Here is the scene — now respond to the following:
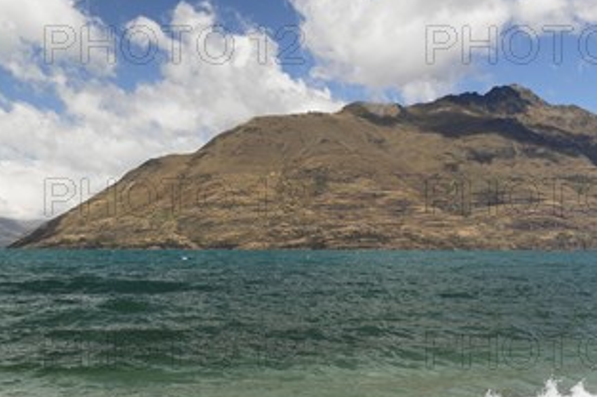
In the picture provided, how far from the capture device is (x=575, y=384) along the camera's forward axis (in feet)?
93.5

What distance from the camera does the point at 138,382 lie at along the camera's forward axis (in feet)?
85.4

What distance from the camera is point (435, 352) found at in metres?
34.7

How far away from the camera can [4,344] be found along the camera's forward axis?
110 feet

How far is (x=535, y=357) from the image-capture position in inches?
1344

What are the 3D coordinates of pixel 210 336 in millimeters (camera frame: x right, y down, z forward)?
(-6185, 9752, 38262)

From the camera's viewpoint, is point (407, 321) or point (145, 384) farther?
point (407, 321)

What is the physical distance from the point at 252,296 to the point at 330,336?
96.9 ft

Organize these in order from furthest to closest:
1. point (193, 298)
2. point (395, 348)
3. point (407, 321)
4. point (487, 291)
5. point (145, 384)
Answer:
point (487, 291) → point (193, 298) → point (407, 321) → point (395, 348) → point (145, 384)

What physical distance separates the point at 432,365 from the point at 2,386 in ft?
72.5

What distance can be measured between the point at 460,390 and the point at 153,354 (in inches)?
676

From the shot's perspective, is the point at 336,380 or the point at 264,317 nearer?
the point at 336,380

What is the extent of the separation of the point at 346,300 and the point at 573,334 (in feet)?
83.5

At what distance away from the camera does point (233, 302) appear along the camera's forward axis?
200 ft

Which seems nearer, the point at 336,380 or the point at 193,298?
the point at 336,380

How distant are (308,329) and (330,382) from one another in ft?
51.9

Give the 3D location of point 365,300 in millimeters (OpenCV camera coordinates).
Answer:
(7345, 11845, 64694)

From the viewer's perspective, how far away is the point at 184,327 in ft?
138

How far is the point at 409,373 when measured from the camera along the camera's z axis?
2924cm

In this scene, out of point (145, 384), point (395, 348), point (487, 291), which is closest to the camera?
point (145, 384)

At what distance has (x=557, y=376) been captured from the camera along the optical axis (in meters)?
29.7

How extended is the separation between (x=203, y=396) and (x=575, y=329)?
33.9 metres

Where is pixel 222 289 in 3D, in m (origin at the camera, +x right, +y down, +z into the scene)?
(-10.82, 12.87, 77.34)
